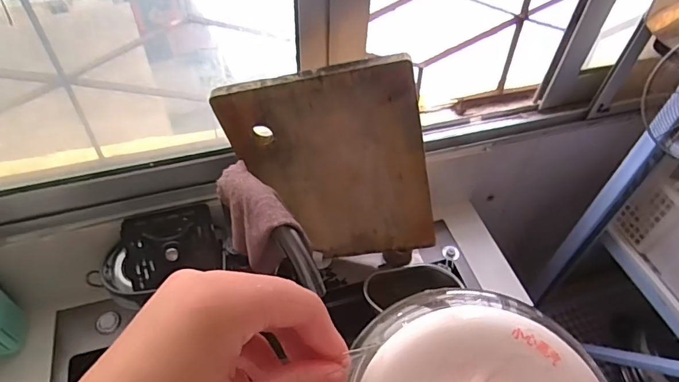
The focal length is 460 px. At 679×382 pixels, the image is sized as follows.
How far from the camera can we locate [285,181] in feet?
2.149

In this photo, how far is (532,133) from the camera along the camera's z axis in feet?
2.779

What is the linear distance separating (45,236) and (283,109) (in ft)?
1.297

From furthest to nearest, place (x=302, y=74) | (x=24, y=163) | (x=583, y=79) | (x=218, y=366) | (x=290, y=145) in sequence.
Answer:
(x=583, y=79) → (x=24, y=163) → (x=290, y=145) → (x=302, y=74) → (x=218, y=366)

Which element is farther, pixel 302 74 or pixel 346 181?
pixel 346 181

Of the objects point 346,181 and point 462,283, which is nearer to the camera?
point 346,181

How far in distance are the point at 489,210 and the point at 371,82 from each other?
54.1 cm

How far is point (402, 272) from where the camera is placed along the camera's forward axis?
783 millimetres

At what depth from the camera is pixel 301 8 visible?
0.526 m

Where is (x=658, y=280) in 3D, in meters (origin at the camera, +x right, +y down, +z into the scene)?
(0.571, 0.160, 0.819)

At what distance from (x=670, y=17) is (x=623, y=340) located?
0.700 meters

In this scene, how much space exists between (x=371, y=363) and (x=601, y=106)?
79.5cm

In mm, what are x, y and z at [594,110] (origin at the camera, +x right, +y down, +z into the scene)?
(456, -143, 816)

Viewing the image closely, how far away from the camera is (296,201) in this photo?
0.684 meters

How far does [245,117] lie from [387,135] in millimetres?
183

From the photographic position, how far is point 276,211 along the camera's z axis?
45.7 cm

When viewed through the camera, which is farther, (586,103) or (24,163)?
(586,103)

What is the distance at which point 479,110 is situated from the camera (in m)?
0.889

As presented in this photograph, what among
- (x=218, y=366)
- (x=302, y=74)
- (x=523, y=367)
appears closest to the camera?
(x=218, y=366)

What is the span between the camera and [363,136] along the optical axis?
0.593 metres

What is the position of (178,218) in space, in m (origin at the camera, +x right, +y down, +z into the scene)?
(-0.231, 0.039, 0.659)

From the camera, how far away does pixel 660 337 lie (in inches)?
37.13

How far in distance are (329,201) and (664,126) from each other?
19.84 inches
